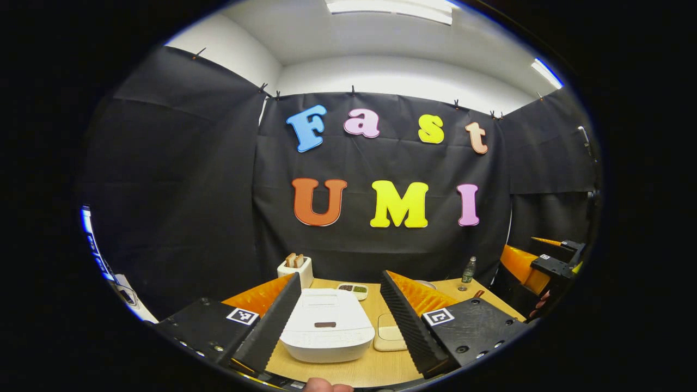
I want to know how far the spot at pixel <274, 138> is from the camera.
The camera is 96.3 centimetres from the spot at pixel <274, 138>.
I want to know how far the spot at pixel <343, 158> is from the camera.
The camera is 96.4 centimetres from the spot at pixel <343, 158>.
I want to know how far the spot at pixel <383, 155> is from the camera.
The camera is 94.9 centimetres from the spot at pixel <383, 155>.
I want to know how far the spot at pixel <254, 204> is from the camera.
The camera is 93.6 centimetres from the spot at pixel <254, 204>.
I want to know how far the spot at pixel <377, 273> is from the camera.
The camera is 92.0 centimetres from the spot at pixel <377, 273>.
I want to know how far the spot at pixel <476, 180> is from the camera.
The camera is 83.0 centimetres from the spot at pixel <476, 180>.
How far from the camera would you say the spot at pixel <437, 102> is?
It's about 89.2 centimetres away.
